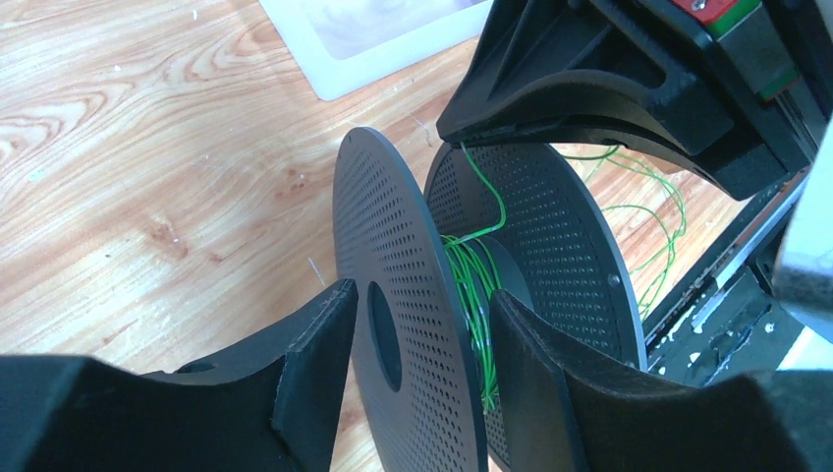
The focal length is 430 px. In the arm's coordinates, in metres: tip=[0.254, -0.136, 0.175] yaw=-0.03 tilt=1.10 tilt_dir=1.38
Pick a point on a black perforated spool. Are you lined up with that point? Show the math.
Black perforated spool: pixel (556, 238)
Where the gripper would land if lowered straight down: (422, 293)
Error right in the picture ≈ 0.053 m
Error up in the picture ≈ 0.024 m
Picture right, in the arm's axes = (cos(yaw), sin(yaw)) = (cos(-0.03), sin(-0.03)) = (1.000, -0.030)
Picture up, in the arm's axes = (-sin(yaw), cos(yaw)) = (0.030, 1.000)
Move = error right × picture right + error up × picture up = 0.053 × (1.000, -0.030) + 0.024 × (0.030, 1.000) = (0.054, 0.022) m
Goal = tip + move = (0.254, -0.136) + (0.054, 0.022) = (0.308, -0.114) m
Distance to move = √(0.054² + 0.022²) = 0.058 m
Lined up (within 0.02 m)? 0.058 ≥ 0.02, so no
